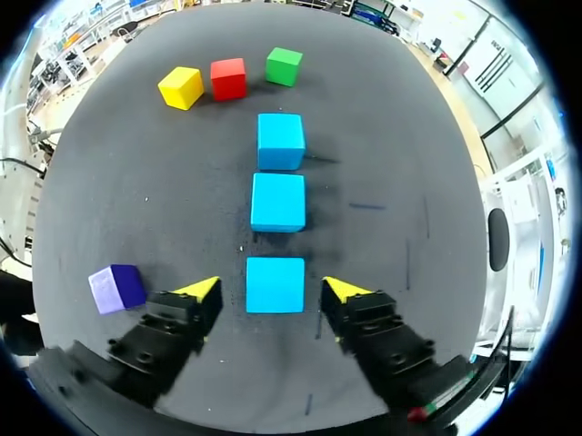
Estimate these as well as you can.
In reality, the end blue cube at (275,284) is 0.030 m wide.
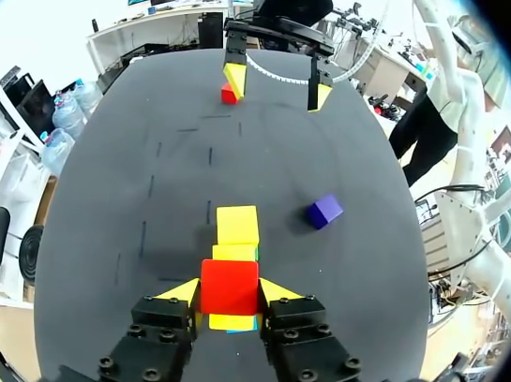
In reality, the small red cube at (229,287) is 0.032 m wide.
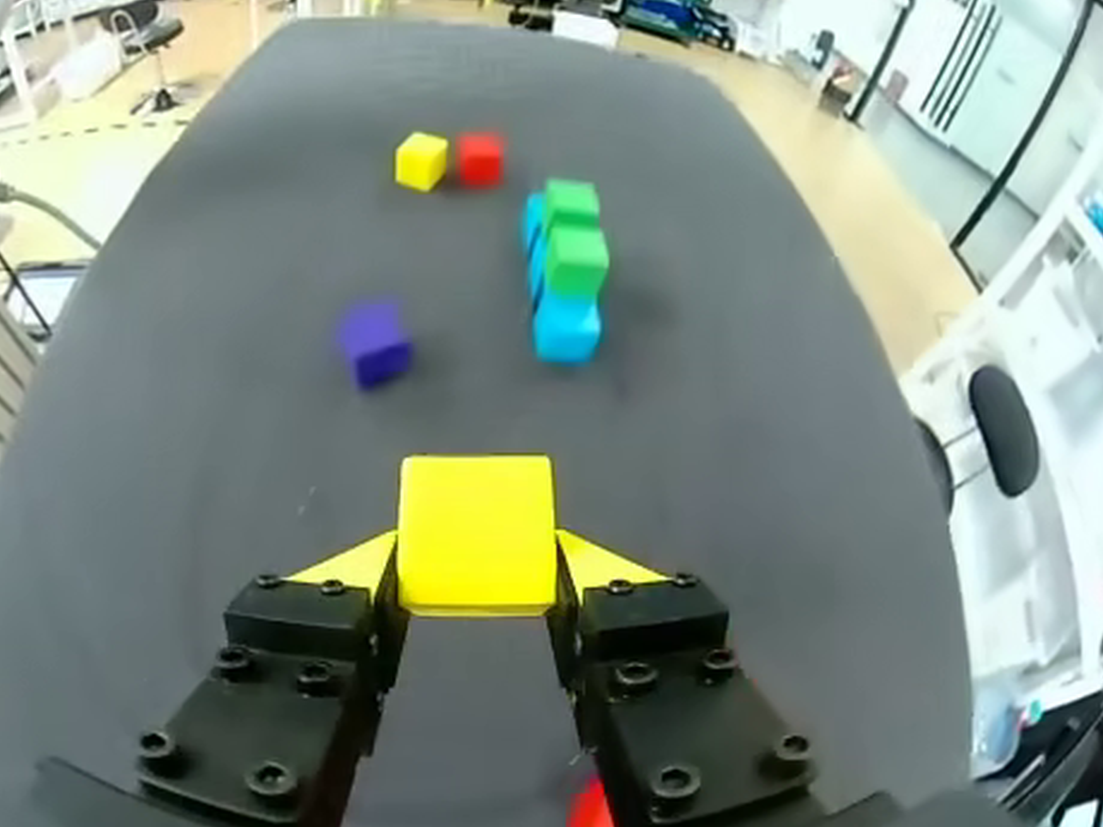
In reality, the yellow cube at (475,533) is 0.030 m wide.
